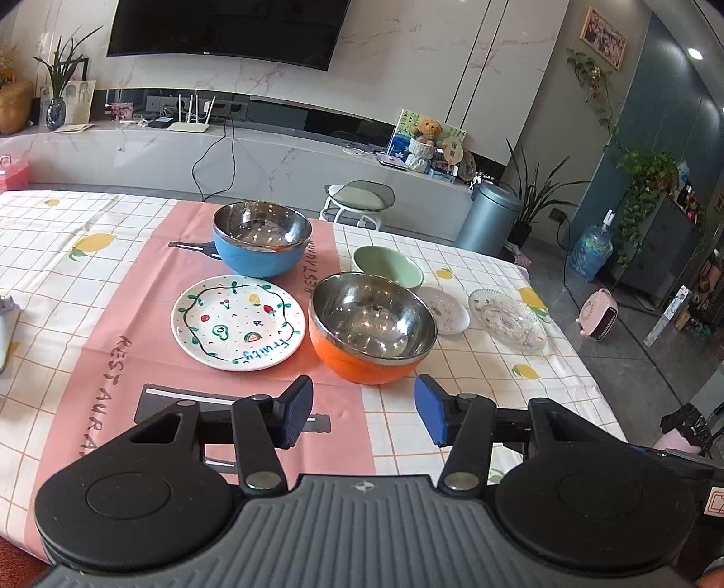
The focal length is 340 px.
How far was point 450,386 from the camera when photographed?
36.4 cm

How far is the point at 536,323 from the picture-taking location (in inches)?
20.53

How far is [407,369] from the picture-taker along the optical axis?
0.970 feet

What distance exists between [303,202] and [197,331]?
52.26 inches

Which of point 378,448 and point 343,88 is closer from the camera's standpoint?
point 378,448

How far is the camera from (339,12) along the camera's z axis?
3.557 ft

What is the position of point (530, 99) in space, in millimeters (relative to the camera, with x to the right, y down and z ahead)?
(971, -1175, 1519)

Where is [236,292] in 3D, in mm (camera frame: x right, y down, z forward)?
(-146, -12, 373)

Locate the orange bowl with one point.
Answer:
(371, 328)

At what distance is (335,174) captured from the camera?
1473 mm

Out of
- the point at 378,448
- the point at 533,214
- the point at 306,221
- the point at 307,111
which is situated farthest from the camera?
the point at 533,214

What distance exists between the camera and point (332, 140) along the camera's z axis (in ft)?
5.195

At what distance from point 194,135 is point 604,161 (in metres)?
2.509

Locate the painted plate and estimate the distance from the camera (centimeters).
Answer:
(239,323), 33.7 centimeters

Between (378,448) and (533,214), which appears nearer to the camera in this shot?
(378,448)

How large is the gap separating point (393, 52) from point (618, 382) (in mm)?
1909

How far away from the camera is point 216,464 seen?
21.8 cm

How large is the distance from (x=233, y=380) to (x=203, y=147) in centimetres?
139.9

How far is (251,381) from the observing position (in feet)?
0.961
